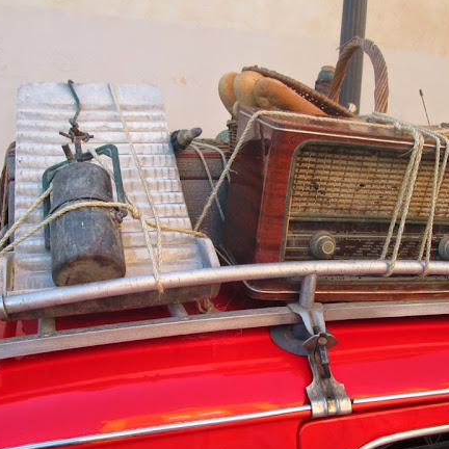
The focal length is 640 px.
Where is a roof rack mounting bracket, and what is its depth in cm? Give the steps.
Pixel: (318, 355)
Endpoints: (304, 278), (332, 415)
Size in the image = sqrt((332 - 304)**2 + (415 - 278)**2) = 140 px
Real size ~ 21.2 cm
Distance = focal length * real size / size in the image = 640 * 21.2 / 140 = 96.9 cm
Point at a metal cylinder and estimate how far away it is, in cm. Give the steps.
Pixel: (84, 228)
Endpoints: (79, 162), (88, 281)
Size in the image = sqrt((88 - 79)**2 + (281 - 162)**2) = 119 px
Real size ~ 18.2 cm
Distance = focal length * real size / size in the image = 640 * 18.2 / 119 = 97.9 cm
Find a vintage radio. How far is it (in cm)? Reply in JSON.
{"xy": [359, 206], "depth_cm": 116.9}
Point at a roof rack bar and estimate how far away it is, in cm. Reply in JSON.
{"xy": [222, 323], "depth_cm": 99.9}
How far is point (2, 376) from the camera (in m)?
0.913
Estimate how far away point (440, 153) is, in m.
1.157
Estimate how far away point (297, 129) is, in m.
1.069
